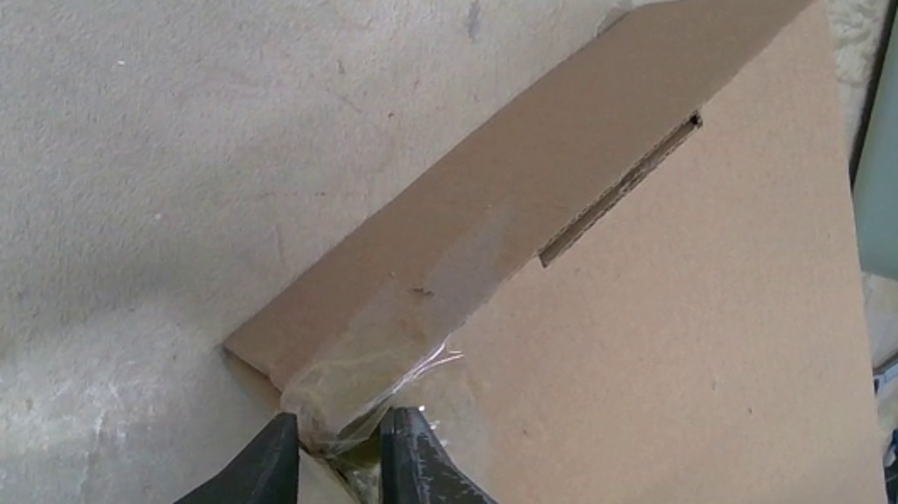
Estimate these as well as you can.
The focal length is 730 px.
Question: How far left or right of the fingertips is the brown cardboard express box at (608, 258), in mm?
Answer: right: 60 millimeters

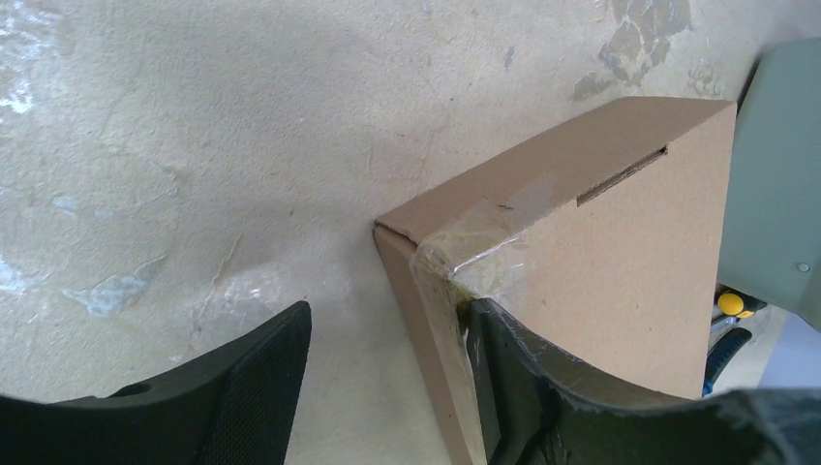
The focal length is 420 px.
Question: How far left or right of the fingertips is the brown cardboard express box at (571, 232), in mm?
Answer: right: 69 millimeters

